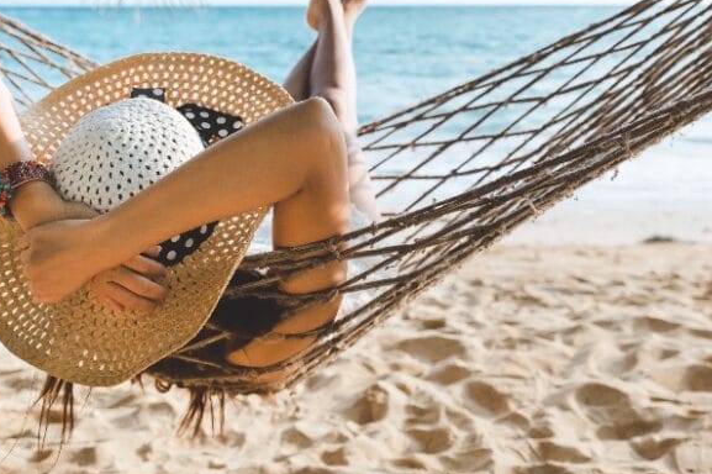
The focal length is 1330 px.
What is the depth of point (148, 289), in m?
1.647
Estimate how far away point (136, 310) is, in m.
1.650
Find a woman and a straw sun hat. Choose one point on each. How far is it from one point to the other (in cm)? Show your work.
Woman: at (175, 203), depth ≈ 155.7 cm
Straw sun hat: at (105, 173), depth ≈ 163.0 cm
Gap across the image ≈ 10.6 cm
Depth gap = 163.0 − 155.7 = 7.3 cm
Straight-line distance = √(gap across the image² + depth gap²) = √(10.6² + 7.3²) = 12.9 cm
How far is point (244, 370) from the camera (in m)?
1.790
